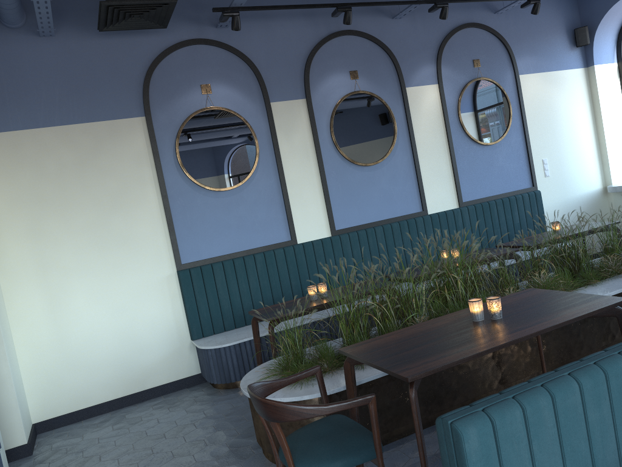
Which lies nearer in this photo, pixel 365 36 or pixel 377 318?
pixel 377 318

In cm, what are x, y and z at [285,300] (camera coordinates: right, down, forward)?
(-27, 70, 567)

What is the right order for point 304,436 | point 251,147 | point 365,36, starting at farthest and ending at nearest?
point 365,36 → point 251,147 → point 304,436

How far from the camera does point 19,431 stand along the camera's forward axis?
14.1 ft

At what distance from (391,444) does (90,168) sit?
3.60 meters

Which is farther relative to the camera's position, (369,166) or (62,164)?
(369,166)

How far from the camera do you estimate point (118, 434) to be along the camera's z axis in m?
4.43

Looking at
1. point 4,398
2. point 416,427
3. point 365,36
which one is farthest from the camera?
point 365,36

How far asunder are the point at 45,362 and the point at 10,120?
2175 mm

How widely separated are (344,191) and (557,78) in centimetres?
364

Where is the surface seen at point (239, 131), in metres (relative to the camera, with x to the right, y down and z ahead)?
(-0.74, -1.06, 5.56)

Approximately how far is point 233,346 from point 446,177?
3.36m

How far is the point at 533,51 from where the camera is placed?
7.18m

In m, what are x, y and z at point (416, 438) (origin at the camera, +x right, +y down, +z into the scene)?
(0.47, 0.90, 2.38)

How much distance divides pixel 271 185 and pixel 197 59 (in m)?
1.46

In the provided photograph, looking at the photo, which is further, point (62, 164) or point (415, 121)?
point (415, 121)

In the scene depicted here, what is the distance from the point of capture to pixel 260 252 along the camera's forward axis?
5.62 meters

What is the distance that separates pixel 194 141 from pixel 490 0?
149 inches

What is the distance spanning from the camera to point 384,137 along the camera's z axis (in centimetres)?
624

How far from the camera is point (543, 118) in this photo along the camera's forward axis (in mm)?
7229

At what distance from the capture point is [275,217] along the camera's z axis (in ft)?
18.8

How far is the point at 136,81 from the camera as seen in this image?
5187 millimetres

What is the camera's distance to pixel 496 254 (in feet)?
16.8
